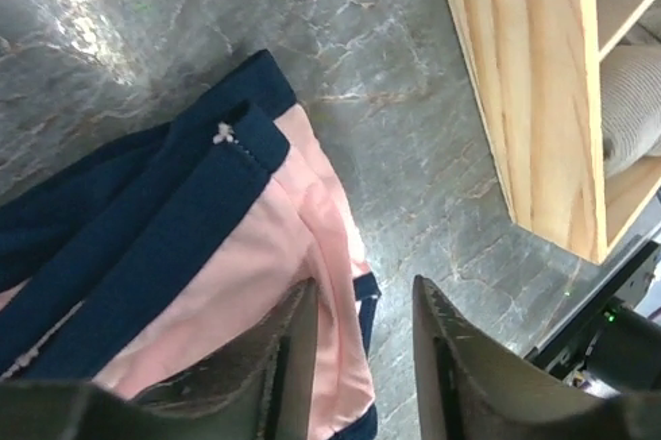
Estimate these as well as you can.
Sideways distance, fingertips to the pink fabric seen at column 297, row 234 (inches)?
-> left by 0.7 inches
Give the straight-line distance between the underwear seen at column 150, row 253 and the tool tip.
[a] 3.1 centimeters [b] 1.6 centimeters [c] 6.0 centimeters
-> c
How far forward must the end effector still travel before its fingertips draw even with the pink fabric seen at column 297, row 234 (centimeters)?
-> 0.9 centimeters
